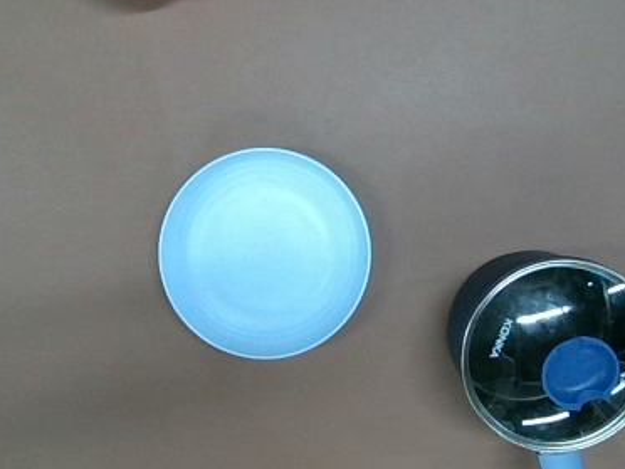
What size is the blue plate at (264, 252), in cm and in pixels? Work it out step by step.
Physical span ~ 19.9 cm
Opposite edges: (158, 253), (372, 253)
Apparent span = 372 - 158 = 214 px
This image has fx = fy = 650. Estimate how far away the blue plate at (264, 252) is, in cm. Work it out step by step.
Depth = focal length * physical span / apparent span = 650 * 19.9 / 214 = 60.4 cm
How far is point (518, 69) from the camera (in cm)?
60.7
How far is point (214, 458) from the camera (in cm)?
66.1
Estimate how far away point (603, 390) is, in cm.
53.2
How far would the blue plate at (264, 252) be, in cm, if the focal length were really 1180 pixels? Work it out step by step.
Depth = focal length * physical span / apparent span = 1180 * 19.9 / 214 = 109.7 cm
